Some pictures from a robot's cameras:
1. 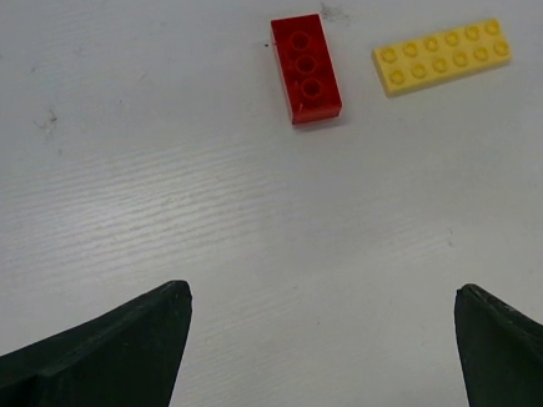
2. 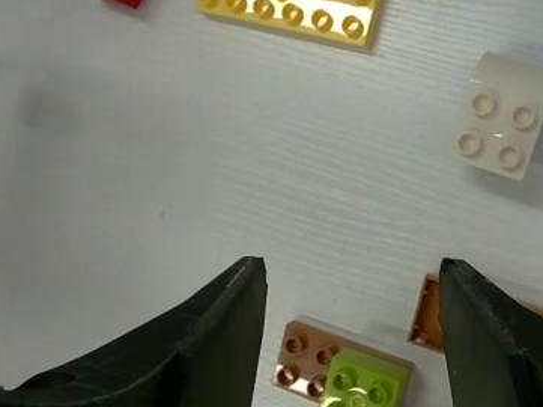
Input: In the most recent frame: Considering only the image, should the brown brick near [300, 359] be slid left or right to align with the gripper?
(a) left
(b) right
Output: b
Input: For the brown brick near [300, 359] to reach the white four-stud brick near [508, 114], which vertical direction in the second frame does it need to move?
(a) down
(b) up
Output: b
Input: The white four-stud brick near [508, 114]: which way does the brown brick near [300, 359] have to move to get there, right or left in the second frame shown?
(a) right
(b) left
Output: a
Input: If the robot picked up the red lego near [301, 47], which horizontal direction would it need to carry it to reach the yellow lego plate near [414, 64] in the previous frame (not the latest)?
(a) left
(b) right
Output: b
